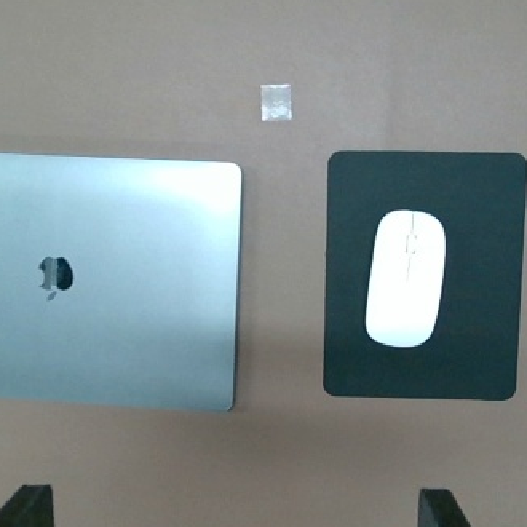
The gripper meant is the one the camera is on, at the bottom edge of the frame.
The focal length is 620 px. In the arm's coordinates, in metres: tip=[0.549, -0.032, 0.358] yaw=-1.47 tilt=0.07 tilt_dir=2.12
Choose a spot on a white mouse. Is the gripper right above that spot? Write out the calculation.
White mouse: pixel (408, 262)
Where the gripper would land: (292, 291)
Error right in the image ≈ 0.097 m
Error up in the image ≈ 0.023 m
Image right, in the arm's axes = (cos(yaw), sin(yaw)) = (cos(-1.47), sin(-1.47)) = (0.101, -0.995)
Image up, in the arm's axes = (-sin(yaw), cos(yaw)) = (0.995, 0.101)
Move = error right × image right + error up × image up = 0.097 × (0.101, -0.995) + 0.023 × (0.995, 0.101) = (0.033, -0.094) m
Target = tip + move = (0.549, -0.032) + (0.033, -0.094) = (0.582, -0.126) m
Length of the move = √(0.033² + (-0.094)²) = 0.100 m
Lined up (within 0.02 m)? 0.100 ≥ 0.02, so no
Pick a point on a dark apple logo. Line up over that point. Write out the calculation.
Dark apple logo: pixel (56, 270)
Where the gripper would land: (292, 291)
Error right in the image ≈ -0.199 m
Error up in the image ≈ 0.021 m
Image right, in the arm's axes = (cos(yaw), sin(yaw)) = (cos(-1.47), sin(-1.47)) = (0.101, -0.995)
Image up, in the arm's axes = (-sin(yaw), cos(yaw)) = (0.995, 0.101)
Move = error right × image right + error up × image up = -0.199 × (0.101, -0.995) + 0.021 × (0.995, 0.101) = (0.001, 0.200) m
Target = tip + move = (0.549, -0.032) + (0.001, 0.200) = (0.550, 0.168) m
Length of the move = √(0.001² + 0.200²) = 0.200 m
Lined up to begin with (within 0.02 m)? 0.200 ≥ 0.02, so no
